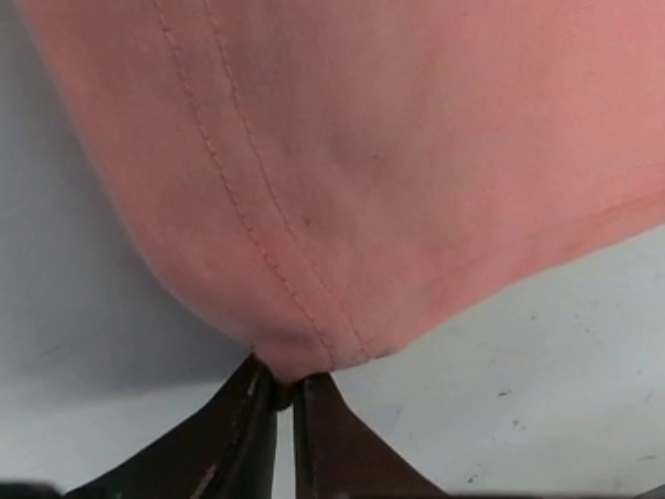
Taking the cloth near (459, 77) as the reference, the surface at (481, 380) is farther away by two inches.
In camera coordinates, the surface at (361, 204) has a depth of five inches.
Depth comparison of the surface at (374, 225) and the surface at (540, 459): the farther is the surface at (540, 459).
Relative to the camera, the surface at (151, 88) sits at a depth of four inches.
